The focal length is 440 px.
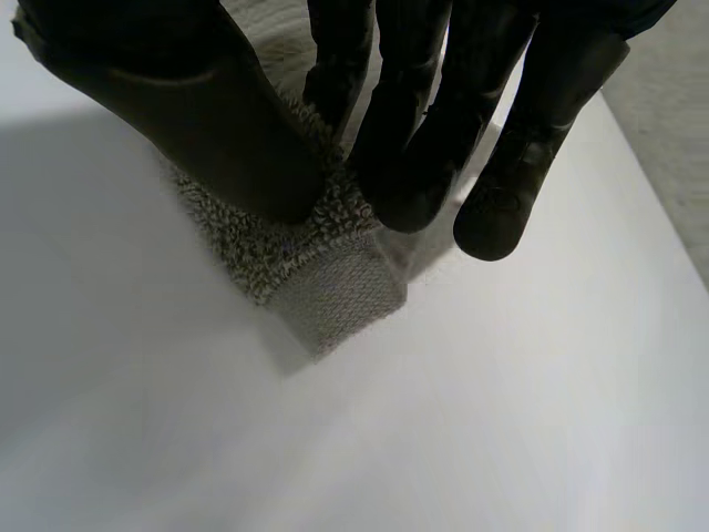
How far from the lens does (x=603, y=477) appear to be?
24.0 centimetres

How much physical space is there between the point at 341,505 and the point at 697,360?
0.420 meters

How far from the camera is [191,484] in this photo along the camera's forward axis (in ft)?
0.390

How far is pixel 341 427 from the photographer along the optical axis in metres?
0.149

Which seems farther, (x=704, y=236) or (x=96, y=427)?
(x=704, y=236)

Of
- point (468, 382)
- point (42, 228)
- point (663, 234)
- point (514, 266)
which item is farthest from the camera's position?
point (663, 234)

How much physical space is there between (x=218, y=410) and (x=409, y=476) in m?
0.079

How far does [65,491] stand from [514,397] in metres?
0.178

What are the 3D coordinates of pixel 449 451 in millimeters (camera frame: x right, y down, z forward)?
(40, 76, 175)

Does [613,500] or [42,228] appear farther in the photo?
[613,500]

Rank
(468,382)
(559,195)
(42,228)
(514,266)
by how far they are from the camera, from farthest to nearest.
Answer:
(559,195), (514,266), (468,382), (42,228)

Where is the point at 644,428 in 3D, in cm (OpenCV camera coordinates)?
(19.3, 10.9, 28.3)

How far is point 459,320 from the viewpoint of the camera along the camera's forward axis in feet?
0.621

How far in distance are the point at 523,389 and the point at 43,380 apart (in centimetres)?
19.3

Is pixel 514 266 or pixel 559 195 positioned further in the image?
pixel 559 195

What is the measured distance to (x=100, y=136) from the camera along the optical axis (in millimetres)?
119

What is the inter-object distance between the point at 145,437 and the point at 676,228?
0.620m

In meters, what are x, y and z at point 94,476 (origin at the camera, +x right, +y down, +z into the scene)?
(-0.063, 0.053, 0.107)

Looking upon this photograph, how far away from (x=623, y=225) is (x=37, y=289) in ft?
1.435

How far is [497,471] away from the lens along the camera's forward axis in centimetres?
19.0

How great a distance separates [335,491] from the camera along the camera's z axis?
14.3cm

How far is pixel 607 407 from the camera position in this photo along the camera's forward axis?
25.8cm

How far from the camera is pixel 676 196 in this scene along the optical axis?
1.695ft
